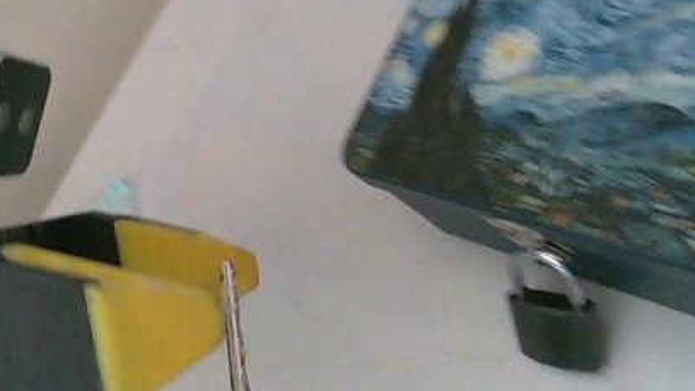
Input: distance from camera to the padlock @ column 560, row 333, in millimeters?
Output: Its depth is about 245 mm.
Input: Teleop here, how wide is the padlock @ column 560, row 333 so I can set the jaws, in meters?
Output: Something like 0.028 m.
